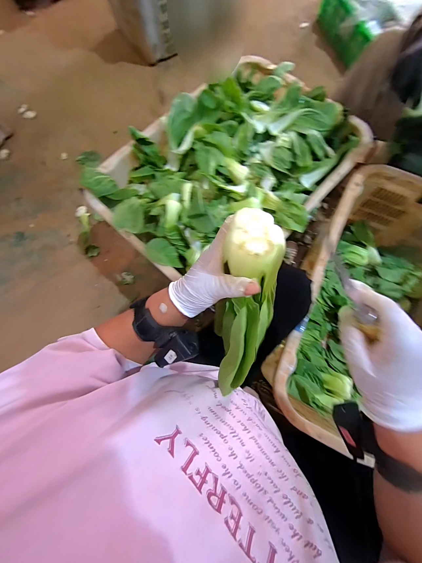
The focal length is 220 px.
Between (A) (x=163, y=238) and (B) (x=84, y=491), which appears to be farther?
(A) (x=163, y=238)

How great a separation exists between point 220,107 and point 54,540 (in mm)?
780

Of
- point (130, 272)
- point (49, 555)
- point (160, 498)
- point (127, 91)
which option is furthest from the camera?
point (127, 91)

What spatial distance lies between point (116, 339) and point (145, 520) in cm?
18.6

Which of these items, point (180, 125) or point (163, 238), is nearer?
point (163, 238)

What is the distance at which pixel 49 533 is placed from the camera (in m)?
0.118

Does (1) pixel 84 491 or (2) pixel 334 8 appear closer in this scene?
(1) pixel 84 491

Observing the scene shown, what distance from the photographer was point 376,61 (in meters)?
0.553

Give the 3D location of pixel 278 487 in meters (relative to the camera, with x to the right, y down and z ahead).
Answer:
(0.068, 0.208, 0.219)

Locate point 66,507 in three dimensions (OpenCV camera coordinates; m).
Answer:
(-0.085, 0.133, 0.127)

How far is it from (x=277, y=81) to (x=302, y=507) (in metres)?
0.893

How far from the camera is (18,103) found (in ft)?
3.657

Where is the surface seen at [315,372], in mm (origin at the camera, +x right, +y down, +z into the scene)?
(337, 295, 700)

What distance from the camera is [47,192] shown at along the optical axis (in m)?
0.990

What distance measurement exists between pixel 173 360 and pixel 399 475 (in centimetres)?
27.2

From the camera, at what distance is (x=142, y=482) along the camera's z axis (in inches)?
6.14

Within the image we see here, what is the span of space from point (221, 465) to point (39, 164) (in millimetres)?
1318

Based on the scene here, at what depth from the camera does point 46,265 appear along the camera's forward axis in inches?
33.12

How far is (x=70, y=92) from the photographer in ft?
3.237

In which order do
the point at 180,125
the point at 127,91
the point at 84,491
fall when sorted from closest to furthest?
the point at 84,491 → the point at 180,125 → the point at 127,91

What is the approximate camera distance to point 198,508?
6.56 inches

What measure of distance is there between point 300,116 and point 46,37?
150.8 cm

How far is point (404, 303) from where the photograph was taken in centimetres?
76.1
